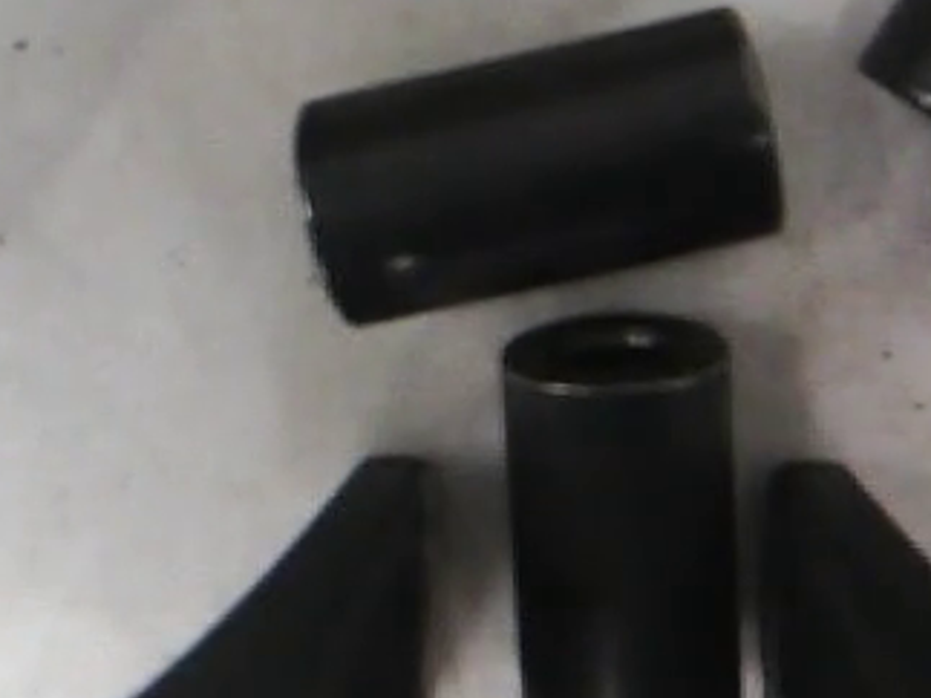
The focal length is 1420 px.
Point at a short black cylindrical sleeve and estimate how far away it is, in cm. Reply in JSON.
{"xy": [624, 598], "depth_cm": 10.7}
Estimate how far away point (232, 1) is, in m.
0.119
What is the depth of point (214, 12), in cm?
11.9
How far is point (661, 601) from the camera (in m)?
0.107
